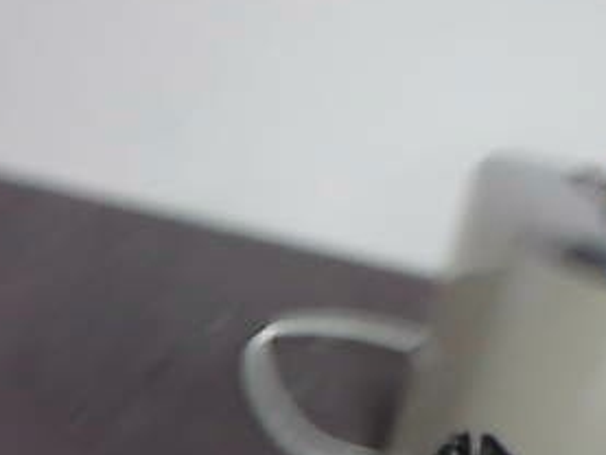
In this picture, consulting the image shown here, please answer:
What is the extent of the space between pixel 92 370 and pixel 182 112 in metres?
0.31

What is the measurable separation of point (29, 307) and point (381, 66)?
34.0cm

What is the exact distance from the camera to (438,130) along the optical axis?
0.81 meters

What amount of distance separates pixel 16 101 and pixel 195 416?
1.209ft

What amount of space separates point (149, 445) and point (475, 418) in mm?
201

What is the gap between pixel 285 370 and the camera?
591 millimetres

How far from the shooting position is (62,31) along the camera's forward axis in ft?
2.56

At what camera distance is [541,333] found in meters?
0.31

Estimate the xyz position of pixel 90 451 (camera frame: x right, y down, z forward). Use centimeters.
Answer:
(-9.4, 10.2, 46.8)

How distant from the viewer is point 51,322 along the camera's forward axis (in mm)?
580

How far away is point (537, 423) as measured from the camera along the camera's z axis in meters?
0.31

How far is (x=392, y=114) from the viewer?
31.70 inches

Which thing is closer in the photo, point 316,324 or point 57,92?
point 316,324

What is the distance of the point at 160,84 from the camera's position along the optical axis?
0.79 metres

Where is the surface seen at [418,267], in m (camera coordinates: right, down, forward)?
(0.098, 0.034, 0.844)

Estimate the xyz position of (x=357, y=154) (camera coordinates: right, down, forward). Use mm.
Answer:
(44, -60, 815)

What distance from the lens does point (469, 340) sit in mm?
338

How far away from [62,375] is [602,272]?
319 mm

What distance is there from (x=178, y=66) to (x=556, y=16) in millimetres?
299
